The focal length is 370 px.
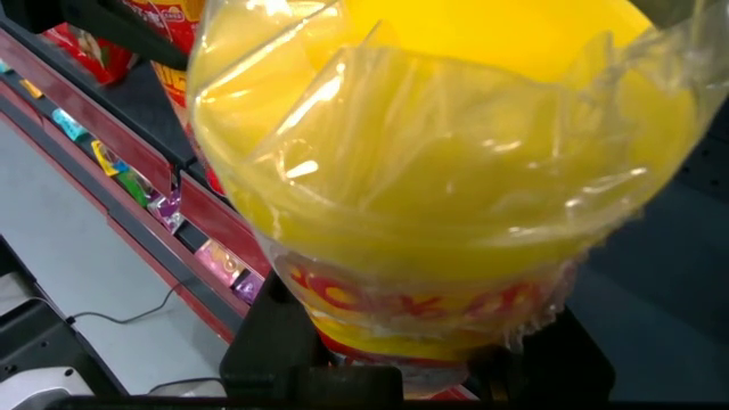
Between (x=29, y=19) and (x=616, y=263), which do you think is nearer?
(x=29, y=19)

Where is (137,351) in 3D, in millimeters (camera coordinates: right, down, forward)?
(-677, 436, 1132)

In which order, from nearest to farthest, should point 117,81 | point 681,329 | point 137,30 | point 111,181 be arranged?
point 137,30 → point 681,329 → point 117,81 → point 111,181

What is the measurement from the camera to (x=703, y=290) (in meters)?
0.289

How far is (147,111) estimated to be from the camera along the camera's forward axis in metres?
0.397

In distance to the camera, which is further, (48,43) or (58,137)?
(58,137)

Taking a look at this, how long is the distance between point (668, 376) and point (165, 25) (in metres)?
0.376

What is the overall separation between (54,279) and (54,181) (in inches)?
16.40

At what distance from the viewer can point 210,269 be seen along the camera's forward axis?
74.0cm

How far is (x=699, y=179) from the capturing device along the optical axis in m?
0.345

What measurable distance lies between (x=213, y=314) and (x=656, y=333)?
3.502 ft

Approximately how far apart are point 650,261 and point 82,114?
0.584m

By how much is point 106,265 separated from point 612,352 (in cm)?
144.0

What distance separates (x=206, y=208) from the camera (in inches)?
13.06

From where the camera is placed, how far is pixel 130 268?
1251 mm

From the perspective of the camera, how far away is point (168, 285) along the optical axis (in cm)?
121.3

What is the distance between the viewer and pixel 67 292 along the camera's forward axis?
1.224 meters

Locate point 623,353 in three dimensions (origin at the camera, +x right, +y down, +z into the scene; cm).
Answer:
(18.2, 10.2, 25.9)

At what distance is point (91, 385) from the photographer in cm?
38.1

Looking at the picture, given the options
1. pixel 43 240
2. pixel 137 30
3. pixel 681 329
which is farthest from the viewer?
pixel 43 240

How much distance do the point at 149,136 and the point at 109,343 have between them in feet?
3.505

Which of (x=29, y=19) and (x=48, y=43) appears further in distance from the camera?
(x=48, y=43)

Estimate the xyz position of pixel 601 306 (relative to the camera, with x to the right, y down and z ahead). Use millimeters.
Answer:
(180, 75, 280)
